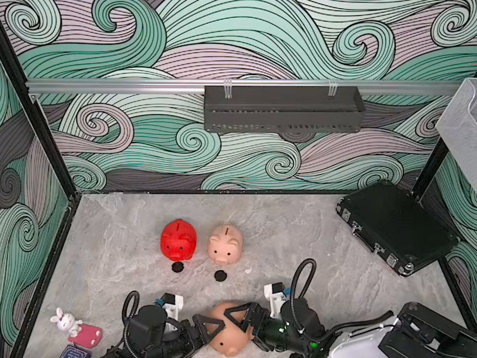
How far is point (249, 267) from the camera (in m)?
1.043
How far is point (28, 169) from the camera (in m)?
1.029
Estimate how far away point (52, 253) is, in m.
1.138
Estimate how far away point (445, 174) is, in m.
1.139
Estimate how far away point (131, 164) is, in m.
1.176
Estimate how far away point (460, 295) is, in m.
1.045
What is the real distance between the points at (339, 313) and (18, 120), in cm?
99.6
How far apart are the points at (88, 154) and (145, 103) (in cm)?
27.8
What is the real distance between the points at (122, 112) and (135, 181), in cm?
26.1
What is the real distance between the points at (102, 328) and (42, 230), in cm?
39.0
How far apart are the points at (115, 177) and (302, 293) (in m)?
0.742
